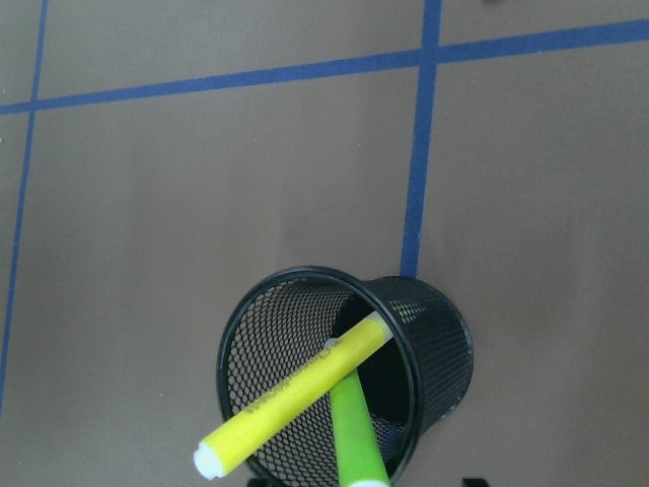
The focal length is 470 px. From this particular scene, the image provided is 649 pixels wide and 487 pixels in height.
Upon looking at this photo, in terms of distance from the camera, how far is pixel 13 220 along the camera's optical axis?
46.8 centimetres

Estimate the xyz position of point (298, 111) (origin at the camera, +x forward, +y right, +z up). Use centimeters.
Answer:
(30.7, -1.7, 8.6)

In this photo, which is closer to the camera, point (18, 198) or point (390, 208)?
point (390, 208)

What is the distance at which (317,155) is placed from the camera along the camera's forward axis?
0.30 m

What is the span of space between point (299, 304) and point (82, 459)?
0.29 metres

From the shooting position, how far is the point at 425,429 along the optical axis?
190mm

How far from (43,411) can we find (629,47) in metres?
0.51

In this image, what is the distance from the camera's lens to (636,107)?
8.47 inches

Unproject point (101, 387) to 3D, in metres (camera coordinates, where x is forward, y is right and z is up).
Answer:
(0.385, -0.183, -0.120)

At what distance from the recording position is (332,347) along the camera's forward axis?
0.705 ft

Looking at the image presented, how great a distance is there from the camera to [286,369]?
0.25 m

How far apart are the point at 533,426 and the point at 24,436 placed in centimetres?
44.4

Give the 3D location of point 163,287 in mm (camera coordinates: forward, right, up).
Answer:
(357, -123, -35)

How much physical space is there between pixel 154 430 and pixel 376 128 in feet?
0.90

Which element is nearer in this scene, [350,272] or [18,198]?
[350,272]

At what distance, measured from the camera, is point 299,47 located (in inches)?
12.22

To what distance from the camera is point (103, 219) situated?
1.306 ft

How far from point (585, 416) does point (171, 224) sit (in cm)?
29.2

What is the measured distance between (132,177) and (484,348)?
299 millimetres

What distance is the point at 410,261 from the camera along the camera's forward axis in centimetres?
26.4

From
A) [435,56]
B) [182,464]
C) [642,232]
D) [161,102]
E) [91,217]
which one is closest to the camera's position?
[642,232]

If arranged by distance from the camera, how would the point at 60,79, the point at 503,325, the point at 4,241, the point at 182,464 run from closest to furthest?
the point at 503,325 → the point at 182,464 → the point at 60,79 → the point at 4,241

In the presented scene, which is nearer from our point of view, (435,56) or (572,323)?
(572,323)
